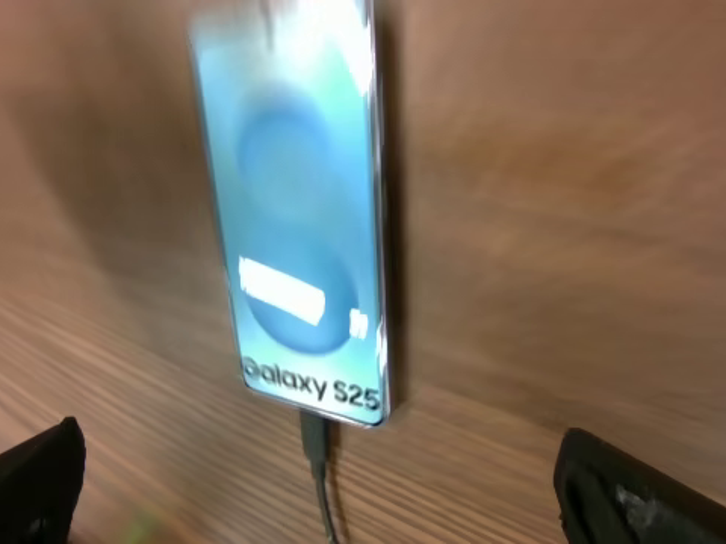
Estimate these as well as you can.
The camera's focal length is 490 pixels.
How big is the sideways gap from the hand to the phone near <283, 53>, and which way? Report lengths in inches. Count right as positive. -0.5
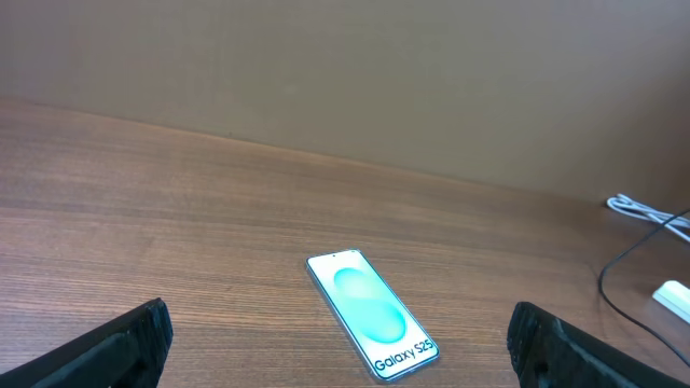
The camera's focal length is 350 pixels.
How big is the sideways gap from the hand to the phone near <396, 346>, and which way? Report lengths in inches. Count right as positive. +1.7
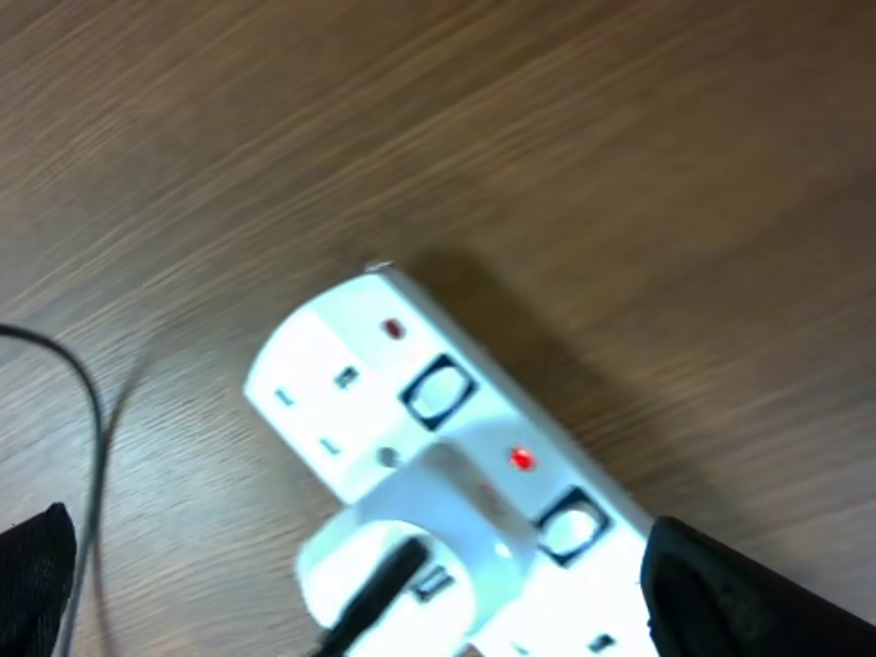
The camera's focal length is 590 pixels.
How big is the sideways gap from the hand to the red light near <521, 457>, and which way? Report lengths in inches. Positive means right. +1.9
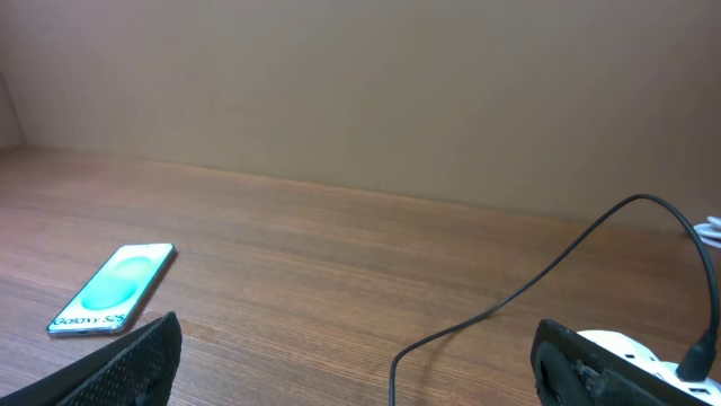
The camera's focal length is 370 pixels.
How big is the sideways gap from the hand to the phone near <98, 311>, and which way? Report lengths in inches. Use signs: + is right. -9.9
